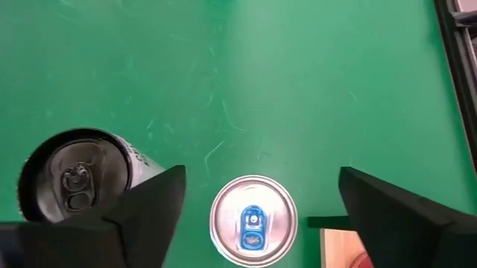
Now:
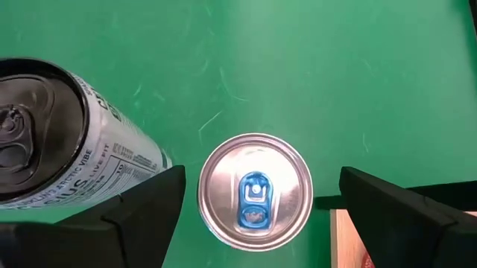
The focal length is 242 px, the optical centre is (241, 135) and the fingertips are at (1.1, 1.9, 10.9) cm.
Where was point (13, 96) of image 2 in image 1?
[78, 156]
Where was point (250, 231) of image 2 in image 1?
[249, 251]
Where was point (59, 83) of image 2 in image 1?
[109, 144]
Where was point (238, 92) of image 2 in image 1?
[238, 123]
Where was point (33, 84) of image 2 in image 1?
[90, 146]
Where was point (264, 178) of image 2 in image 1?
[260, 210]
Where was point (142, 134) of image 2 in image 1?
[159, 167]
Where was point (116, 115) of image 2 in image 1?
[146, 162]
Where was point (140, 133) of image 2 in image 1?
[158, 168]
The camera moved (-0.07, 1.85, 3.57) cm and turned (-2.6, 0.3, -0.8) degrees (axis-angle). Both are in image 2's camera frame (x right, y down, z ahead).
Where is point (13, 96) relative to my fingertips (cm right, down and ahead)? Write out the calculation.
In image 1: (78, 156)
Lens distortion: small
With the camera's turn undone = (78, 156) rotated by (2.6, -0.3, 0.8) degrees = (76, 143)
Parallax in x = 76 - 13 = 63 px
Pixels from centre = 76 - 241 = -165 px
Depth = (focal length * move right - pixels from centre * move ahead) / parallax = (242 * (-0.07) - (-165) * 3.57) / 63 = (-16.94 - (-589.05)) / 63 = 572.11 / 63 = 9.1 cm
Right of the camera ≈ -8.7 cm
Down from the camera ≈ -1.5 cm
Offset = (right, down, depth) - fingertips = (-8.7, -1.5, 9.1) - (1.1, 1.9, 10.9) = (-9.8, -3.4, -1.8) cm
If I closed now, would that point be between the fingertips? no
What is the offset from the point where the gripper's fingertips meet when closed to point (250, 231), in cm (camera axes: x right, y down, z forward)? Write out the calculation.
In image 1: (249, 251)
Lens distortion: small
With the camera's turn undone = (249, 251) rotated by (2.6, -0.3, 0.8) degrees = (246, 238)
Parallax in y = 238 - 231 = 7 px, too small to triangulate
Depth by eye ≈ 10.7 cm
Right of the camera = (x - centre x) * depth / focal length = (250 - 241) * 10.7 / 242 = 0.4 cm
Down from the camera = (y - centre y) * depth / focal length = (231 - 135) * 10.7 / 242 = 4.2 cm
Offset = (right, down, depth) - fingertips = (0.4, 4.2, 10.7) - (1.1, 1.9, 10.9) = (-0.7, 2.3, -0.2) cm
If I closed now, would that point be between the fingertips? no
